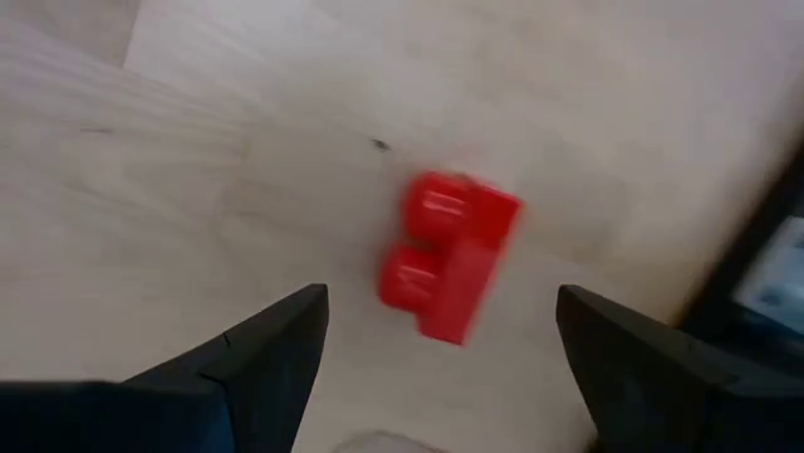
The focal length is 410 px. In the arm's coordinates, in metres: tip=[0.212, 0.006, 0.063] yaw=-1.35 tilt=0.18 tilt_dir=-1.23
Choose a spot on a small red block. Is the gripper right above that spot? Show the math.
Small red block: at (446, 256)
Where the gripper would land: (405, 225)
Offset right in the picture: about 0.014 m
Offset up in the picture: about -0.009 m
Picture right, in the arm's axes = (cos(yaw), sin(yaw)) = (cos(-1.35), sin(-1.35)) = (0.219, -0.976)
Picture up, in the arm's axes = (-sin(yaw), cos(yaw)) = (0.976, 0.219)
Move = offset right * picture right + offset up * picture up = 0.014 * (0.219, -0.976) + (-0.009) * (0.976, 0.219) = (-0.006, -0.016) m
New position = tip + move = (0.212, 0.006) + (-0.006, -0.016) = (0.206, -0.010) m
Length of the move = sqrt((-0.006)^2 + (-0.016)^2) = 0.017 m
Lined up (within 0.02 m)? 0.017 < 0.02, so yes
